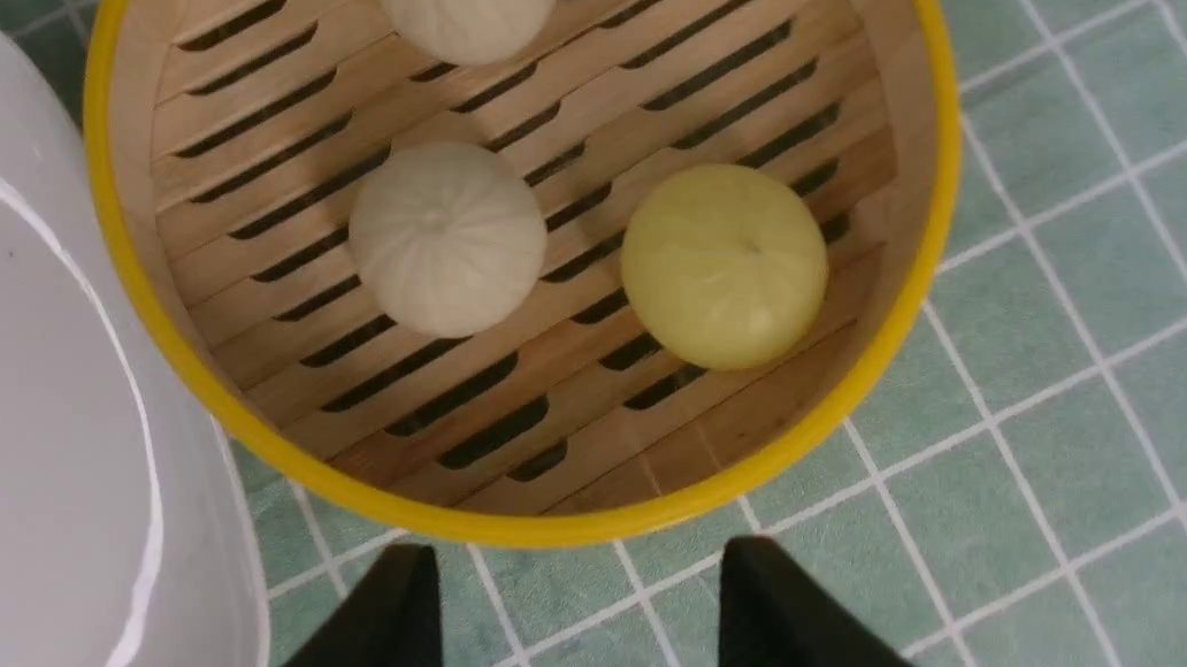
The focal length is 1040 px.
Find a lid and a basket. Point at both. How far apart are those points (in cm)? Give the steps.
Lid: at (21, 580), depth ≈ 30.2 cm
Basket: at (741, 45), depth ≈ 32.1 cm
Offset in the image plane ≈ 26.5 cm
Depth offset = 32.1 - 30.2 = 1.9 cm
Distance = sqrt(offset in the image plane^2 + depth offset^2) = sqrt(26.5^2 + 1.9^2) = 26.6 cm
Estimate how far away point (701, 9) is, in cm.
32.3
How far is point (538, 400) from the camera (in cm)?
29.6
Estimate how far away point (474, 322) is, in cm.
27.2
